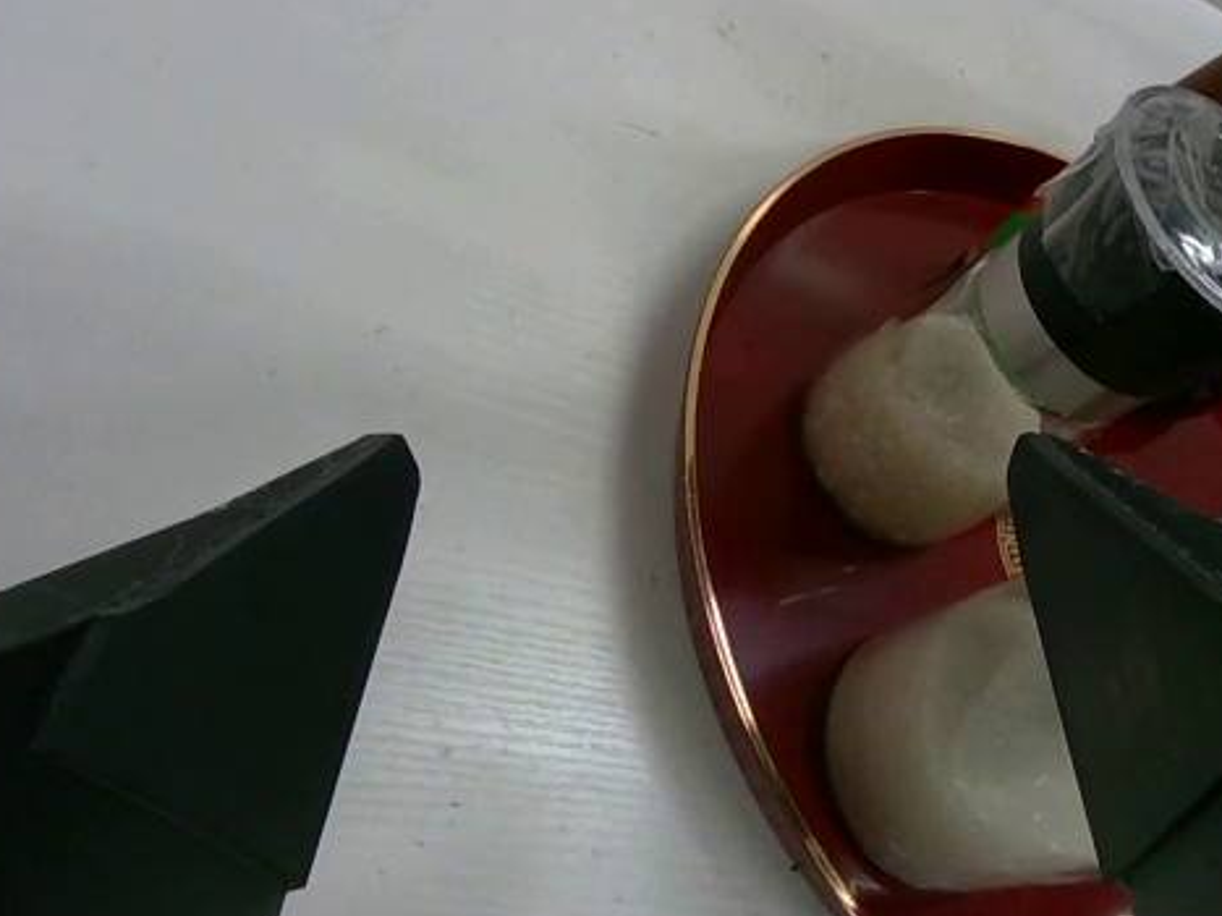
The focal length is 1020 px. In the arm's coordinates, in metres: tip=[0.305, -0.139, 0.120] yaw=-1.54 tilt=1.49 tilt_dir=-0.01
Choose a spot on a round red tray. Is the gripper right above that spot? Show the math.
Round red tray: at (859, 231)
Spot straight below the gripper: (484, 659)
Error right in the picture ~ 0.105 m
Error up in the picture ~ 0.160 m
Picture right, in the arm's axes = (cos(yaw), sin(yaw)) = (cos(-1.54), sin(-1.54)) = (0.031, -1.000)
Picture up, in the arm's axes = (-sin(yaw), cos(yaw)) = (1.000, 0.031)
Move = error right * picture right + error up * picture up = 0.105 * (0.031, -1.000) + 0.160 * (1.000, 0.031) = (0.163, -0.100) m
Target = tip + move = (0.305, -0.139) + (0.163, -0.100) = (0.468, -0.239) m
Length of the move = sqrt(0.163**2 + (-0.100)**2) = 0.191 m
Lined up (within 0.02 m)? 0.191 >= 0.02, so no
